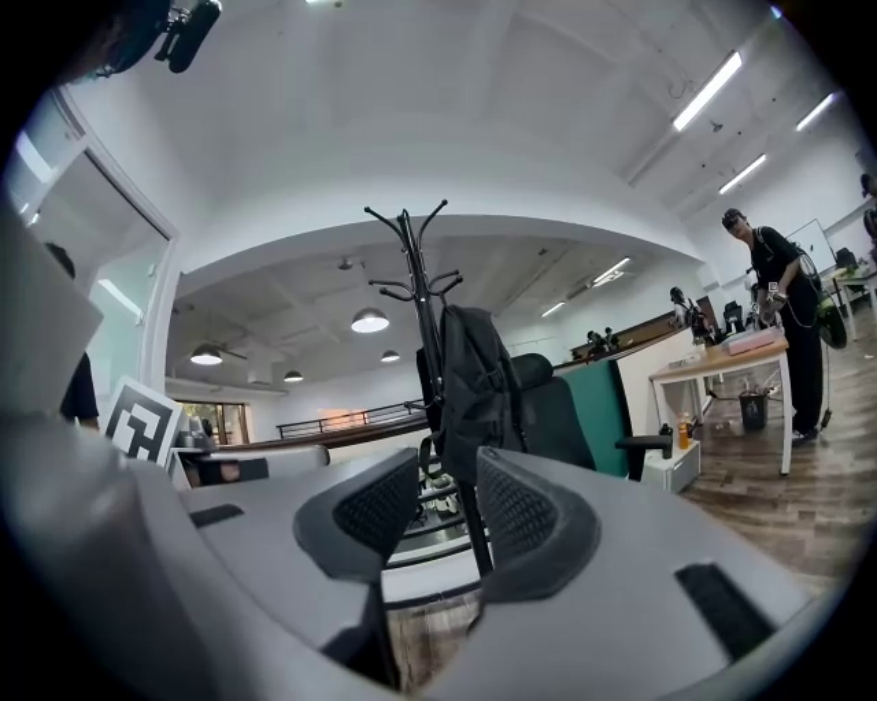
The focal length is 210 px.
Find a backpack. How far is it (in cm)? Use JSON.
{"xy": [483, 388], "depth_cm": 40.0}
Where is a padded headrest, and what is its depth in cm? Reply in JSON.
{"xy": [535, 371], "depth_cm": 92.8}
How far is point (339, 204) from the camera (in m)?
1.07
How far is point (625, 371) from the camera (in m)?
1.10
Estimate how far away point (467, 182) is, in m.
1.30
